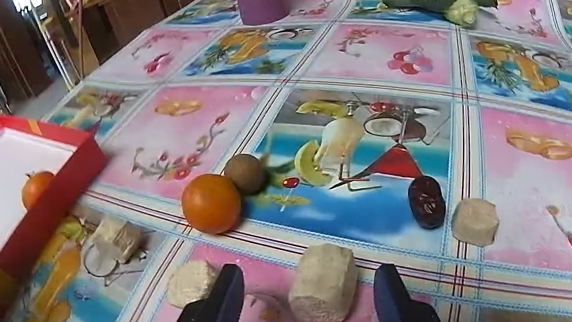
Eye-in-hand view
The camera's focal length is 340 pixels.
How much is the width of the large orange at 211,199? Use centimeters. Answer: 3.2 centimeters
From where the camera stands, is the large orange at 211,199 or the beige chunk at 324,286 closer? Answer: The beige chunk
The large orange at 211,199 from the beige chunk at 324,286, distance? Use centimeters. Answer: 7.5 centimeters
